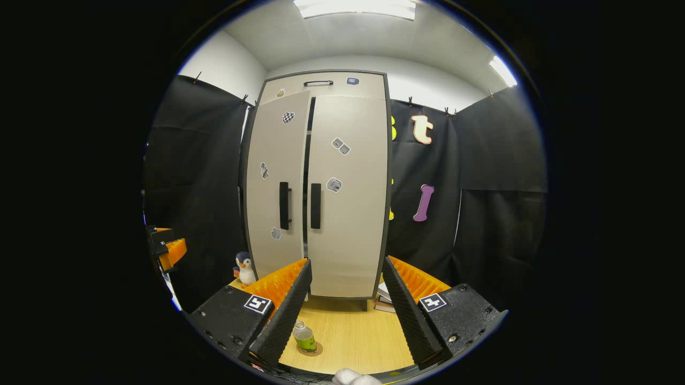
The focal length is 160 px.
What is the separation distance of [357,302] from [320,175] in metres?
0.646

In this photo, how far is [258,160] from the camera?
1.527 ft

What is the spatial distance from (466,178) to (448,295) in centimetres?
128.6

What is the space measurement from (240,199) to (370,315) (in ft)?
3.050

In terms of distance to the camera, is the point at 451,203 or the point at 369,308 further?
the point at 451,203

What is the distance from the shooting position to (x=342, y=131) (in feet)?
1.403

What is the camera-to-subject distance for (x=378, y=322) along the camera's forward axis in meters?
0.457

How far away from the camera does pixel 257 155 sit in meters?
0.464

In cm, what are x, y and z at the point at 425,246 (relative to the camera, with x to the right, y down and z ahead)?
(64.4, 36.5, 109.9)

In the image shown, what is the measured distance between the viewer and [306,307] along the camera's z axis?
56.3 cm

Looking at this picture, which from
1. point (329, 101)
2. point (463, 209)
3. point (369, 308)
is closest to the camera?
point (329, 101)

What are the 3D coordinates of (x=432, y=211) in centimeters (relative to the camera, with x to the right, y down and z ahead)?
(65.7, 5.1, 106.1)

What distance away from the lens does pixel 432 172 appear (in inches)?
40.31

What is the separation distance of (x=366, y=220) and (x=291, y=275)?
1.238 ft

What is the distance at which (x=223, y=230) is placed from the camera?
0.729m

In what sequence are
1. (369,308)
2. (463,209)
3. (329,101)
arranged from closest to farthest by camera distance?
(329,101) → (369,308) → (463,209)

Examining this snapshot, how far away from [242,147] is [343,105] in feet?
2.043

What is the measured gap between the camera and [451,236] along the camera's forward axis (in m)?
1.061

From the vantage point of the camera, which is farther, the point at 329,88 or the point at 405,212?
the point at 405,212

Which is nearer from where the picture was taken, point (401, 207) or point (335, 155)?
point (335, 155)

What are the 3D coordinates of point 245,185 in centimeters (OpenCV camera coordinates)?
(-33.9, -7.8, 48.7)

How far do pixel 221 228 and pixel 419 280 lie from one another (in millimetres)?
985

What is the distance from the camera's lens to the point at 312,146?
1.432ft
